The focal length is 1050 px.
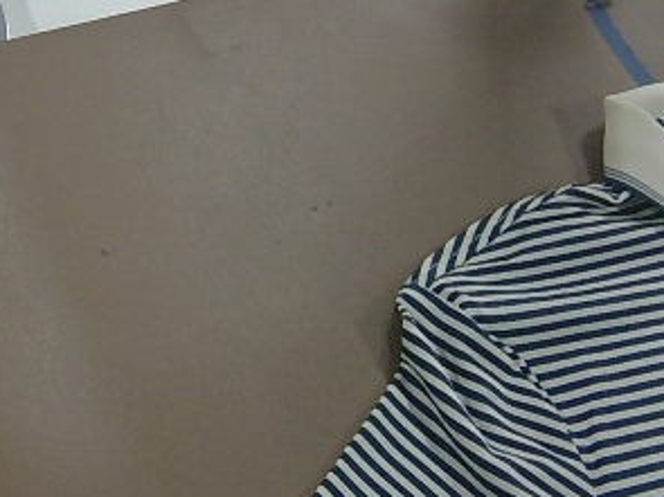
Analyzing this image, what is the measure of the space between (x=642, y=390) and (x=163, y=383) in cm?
18.5

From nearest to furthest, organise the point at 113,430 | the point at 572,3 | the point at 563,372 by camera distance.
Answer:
the point at 113,430 < the point at 563,372 < the point at 572,3

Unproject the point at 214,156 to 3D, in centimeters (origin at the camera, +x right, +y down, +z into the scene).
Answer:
(-4.9, -3.9, 43.8)

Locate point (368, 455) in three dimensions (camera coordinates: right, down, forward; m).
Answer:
(0.013, 0.075, 0.385)

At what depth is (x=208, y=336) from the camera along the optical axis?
0.40m

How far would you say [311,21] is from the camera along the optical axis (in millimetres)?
490

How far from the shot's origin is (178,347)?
0.39 m

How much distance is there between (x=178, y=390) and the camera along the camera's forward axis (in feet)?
1.25

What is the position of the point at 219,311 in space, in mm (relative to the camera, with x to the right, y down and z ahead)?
(-43, 24, 402)

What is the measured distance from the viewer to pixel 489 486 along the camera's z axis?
37.9 centimetres

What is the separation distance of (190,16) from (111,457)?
0.21 meters

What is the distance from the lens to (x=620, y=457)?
40.4 cm

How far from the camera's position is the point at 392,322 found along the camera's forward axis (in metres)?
0.42

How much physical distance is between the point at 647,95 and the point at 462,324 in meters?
0.16

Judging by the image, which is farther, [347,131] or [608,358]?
[347,131]

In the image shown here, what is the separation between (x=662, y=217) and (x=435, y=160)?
0.325 feet

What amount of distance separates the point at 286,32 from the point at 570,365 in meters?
0.19

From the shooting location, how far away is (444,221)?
45.0 cm

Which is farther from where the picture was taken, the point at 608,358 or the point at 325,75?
the point at 325,75

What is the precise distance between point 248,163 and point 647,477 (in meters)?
0.20

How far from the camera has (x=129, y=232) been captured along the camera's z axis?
41.0 cm

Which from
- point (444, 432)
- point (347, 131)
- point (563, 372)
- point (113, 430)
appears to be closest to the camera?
point (113, 430)

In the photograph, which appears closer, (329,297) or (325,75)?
(329,297)
